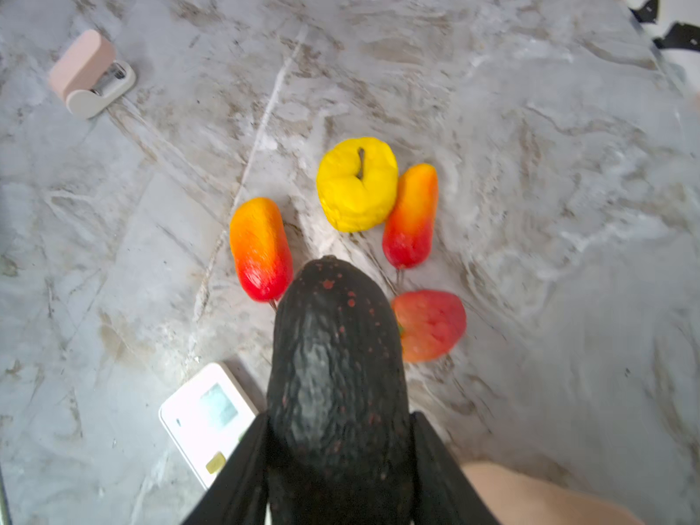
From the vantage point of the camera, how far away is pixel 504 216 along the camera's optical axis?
11.10 inches

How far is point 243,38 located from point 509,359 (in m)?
0.386

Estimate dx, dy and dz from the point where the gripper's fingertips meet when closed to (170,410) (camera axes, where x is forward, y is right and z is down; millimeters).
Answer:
(120, -129, 53)

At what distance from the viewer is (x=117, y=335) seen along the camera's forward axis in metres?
0.237

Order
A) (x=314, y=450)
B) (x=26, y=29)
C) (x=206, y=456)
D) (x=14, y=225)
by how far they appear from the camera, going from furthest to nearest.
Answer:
1. (x=26, y=29)
2. (x=14, y=225)
3. (x=206, y=456)
4. (x=314, y=450)

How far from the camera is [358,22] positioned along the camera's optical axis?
310mm

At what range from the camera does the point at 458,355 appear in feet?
0.838

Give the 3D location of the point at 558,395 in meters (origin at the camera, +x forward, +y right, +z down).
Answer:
(0.256, 0.175, 0.105)

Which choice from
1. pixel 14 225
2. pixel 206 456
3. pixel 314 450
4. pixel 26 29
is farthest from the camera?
pixel 26 29

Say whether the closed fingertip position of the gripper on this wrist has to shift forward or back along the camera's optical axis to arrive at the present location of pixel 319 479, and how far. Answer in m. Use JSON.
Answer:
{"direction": "back", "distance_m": 0.022}

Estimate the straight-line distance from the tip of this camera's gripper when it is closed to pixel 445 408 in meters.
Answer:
0.184

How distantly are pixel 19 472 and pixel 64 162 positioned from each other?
0.238 metres

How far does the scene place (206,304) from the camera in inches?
9.71

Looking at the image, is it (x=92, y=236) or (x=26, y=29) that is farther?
(x=26, y=29)

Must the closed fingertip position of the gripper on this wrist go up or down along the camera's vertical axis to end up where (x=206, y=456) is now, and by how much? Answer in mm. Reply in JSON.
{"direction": "down", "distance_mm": 82}

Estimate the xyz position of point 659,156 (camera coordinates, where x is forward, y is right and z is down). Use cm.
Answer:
(30.6, 31.2, -10.1)

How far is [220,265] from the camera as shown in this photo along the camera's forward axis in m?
0.253

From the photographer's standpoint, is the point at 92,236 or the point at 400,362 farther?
the point at 92,236

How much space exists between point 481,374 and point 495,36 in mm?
327

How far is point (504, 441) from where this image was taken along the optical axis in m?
0.246

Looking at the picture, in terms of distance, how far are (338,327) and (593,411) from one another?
28.9 centimetres

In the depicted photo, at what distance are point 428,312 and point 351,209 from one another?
8.8 centimetres

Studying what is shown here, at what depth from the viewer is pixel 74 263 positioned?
0.802ft

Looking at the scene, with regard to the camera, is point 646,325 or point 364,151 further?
point 646,325

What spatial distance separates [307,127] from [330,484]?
27.6 cm

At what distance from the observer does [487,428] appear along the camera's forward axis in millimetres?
247

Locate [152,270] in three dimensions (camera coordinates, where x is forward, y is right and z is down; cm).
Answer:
(24.8, -17.1, 0.6)
